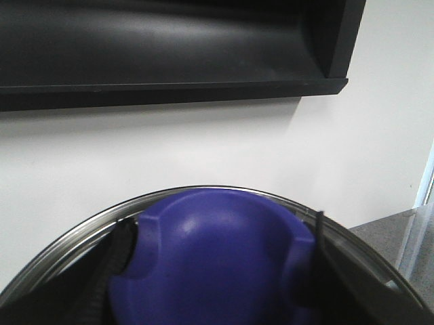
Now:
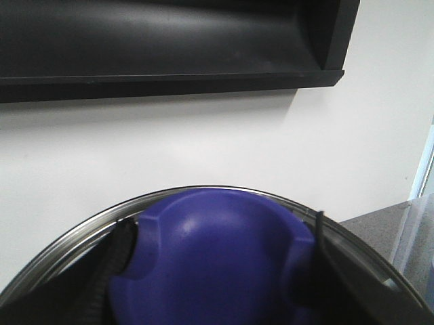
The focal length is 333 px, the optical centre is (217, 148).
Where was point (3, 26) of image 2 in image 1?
[12, 35]
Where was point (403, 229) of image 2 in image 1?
[408, 238]
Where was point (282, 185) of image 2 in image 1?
[286, 192]
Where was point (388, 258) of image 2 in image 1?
[393, 267]
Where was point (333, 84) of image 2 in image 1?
[337, 93]
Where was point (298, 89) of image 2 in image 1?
[302, 97]
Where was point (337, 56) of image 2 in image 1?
[341, 64]
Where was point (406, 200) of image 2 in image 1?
[411, 208]
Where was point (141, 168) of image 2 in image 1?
[145, 175]
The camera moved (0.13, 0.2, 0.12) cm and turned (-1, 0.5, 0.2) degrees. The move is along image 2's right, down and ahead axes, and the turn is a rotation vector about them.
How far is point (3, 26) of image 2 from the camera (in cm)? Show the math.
Same point in image 1: (12, 35)
Lens distortion: small
Corrected for the turn = (12, 35) rotated by (1, -0.5, -0.2) degrees = (6, 29)
Disparity in x = 6 - 3 = 3 px, too small to triangulate
Depth by eye: about 27.5 cm
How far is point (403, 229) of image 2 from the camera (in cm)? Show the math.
Same point in image 1: (408, 238)
Lens distortion: small
Corrected for the turn = (408, 238) rotated by (1, -0.5, -0.2) degrees = (404, 231)
Disparity in y = 231 - 229 = 2 px, too small to triangulate
Depth by eye: about 68.5 cm
